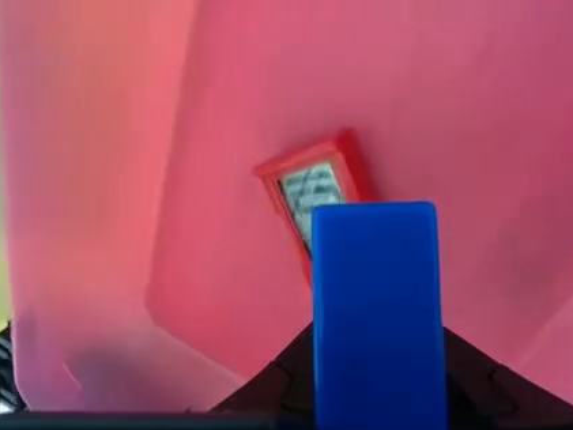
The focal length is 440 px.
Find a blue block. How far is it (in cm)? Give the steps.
Pixel: (380, 335)
Edge pixels: (314, 345), (443, 340)
Size in pixels = √((443 − 314)² + (345 − 340)²) = 129 px
True size ≈ 1.9 cm
Depth = focal length × true size ÷ size in pixels = 440 × 1.9 ÷ 129 = 6.5 cm
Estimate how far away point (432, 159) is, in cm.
15.2
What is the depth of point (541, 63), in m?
0.129
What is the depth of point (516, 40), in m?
0.129
